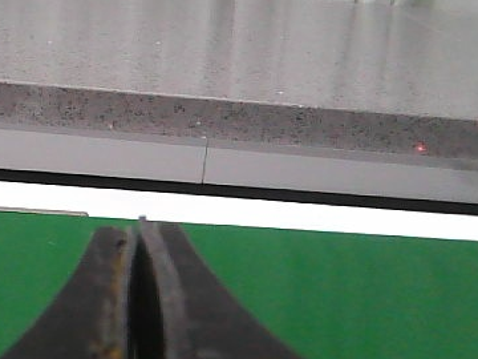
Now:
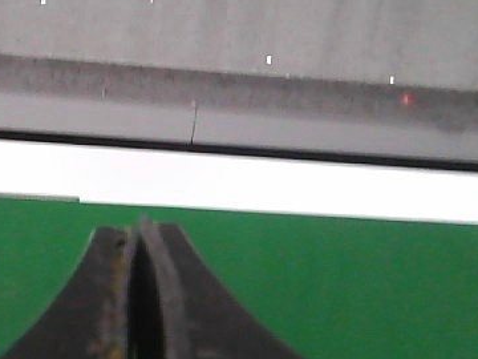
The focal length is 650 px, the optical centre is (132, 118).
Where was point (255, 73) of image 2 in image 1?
[267, 103]
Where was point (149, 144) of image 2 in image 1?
[157, 182]
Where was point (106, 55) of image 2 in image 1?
[114, 86]
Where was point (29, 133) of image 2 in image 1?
[33, 171]
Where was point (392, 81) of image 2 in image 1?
[408, 113]
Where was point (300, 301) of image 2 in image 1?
[332, 316]
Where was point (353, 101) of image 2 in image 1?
[369, 135]
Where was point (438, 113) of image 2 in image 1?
[458, 148]
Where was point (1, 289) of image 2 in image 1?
[3, 299]
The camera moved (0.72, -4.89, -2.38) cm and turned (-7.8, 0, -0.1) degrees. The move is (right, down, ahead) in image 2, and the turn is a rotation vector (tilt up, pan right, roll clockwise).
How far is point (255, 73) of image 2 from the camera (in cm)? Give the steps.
Same point in image 1: (267, 103)
Lens distortion: small
Corrected for the turn = (267, 103) rotated by (7.8, 0, 0.1) degrees = (269, 14)
Shift in y = 14 - 73 = -59 px
Pixels from centre = 14 - 118 = -104 px
Depth = (focal length · move down - pixels from centre · move ahead) / shift = (650 · (-4.89) - (-104) · (-2.38)) / (-59) = (-3178.5 - 247.52) / (-59) = -3426.02 / (-59) = 58.1 cm
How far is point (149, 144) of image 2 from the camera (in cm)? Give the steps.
Same point in image 1: (157, 182)
Lens distortion: small
Corrected for the turn = (157, 182) rotated by (7.8, 0, 0.1) degrees = (157, 93)
Shift in y = 93 - 144 = -51 px
Pixels from centre = 93 - 118 = -25 px
Depth = (focal length · move down - pixels from centre · move ahead) / shift = (650 · (-4.89) - (-25) · (-2.38)) / (-51) = (-3178.5 - 59.5) / (-51) = -3238 / (-51) = 63.5 cm
